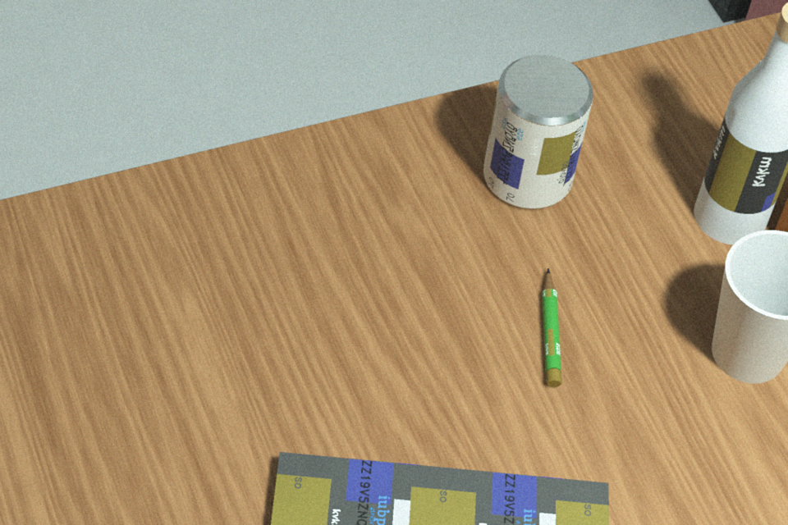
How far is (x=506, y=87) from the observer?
4.541 ft

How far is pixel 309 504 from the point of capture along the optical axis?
1261 mm

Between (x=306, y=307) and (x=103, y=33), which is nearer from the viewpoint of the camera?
(x=306, y=307)

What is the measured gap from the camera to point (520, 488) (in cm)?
128.2

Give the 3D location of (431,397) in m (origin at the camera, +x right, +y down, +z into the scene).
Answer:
(0.028, 0.101, 1.339)

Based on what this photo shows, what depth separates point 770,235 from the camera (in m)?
1.328

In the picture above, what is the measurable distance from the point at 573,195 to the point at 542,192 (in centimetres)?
4.4

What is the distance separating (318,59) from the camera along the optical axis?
2.755 metres

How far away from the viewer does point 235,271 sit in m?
1.395

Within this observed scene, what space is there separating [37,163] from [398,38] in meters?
0.598

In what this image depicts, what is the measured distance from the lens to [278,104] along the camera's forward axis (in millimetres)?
2693

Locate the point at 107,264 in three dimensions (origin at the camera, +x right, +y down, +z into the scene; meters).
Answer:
(-0.222, 0.002, 1.390)

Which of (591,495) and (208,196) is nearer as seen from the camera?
(591,495)

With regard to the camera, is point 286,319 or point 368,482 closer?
point 368,482

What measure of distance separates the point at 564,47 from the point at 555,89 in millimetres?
1446

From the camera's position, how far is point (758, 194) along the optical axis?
139.7cm

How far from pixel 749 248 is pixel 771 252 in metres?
0.020

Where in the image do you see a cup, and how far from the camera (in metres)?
[745,326], 1.306 metres
